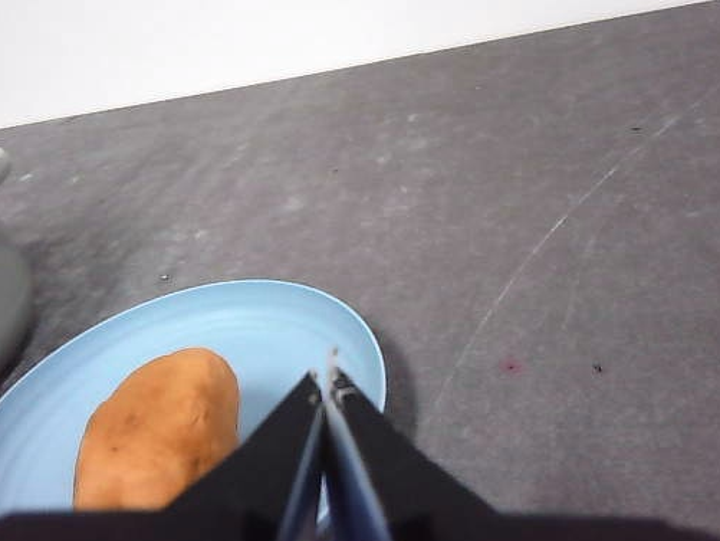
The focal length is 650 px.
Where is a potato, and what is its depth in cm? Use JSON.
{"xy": [165, 428], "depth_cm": 23.9}
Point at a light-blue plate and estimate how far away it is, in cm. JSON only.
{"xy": [275, 328], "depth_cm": 35.3}
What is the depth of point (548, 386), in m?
0.284
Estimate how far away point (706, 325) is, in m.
0.292
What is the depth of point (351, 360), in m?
0.311
